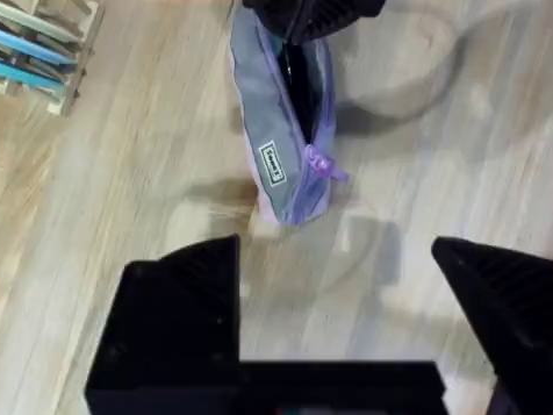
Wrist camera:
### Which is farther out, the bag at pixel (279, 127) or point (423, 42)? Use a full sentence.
Comparing point (423, 42) and the bag at pixel (279, 127), the more distant object is point (423, 42).

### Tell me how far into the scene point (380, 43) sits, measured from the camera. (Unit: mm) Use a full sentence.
The camera is separated from point (380, 43) by 455 mm.

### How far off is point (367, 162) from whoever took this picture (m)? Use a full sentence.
Point (367, 162) lies at roughly 0.452 m from the camera.

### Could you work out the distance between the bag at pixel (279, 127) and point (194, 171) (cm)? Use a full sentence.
distance from the bag at pixel (279, 127) to point (194, 171) is roughly 12.6 cm

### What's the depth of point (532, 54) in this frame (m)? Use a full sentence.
The camera is separated from point (532, 54) by 0.455 m.

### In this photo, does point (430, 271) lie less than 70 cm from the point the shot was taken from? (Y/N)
Y

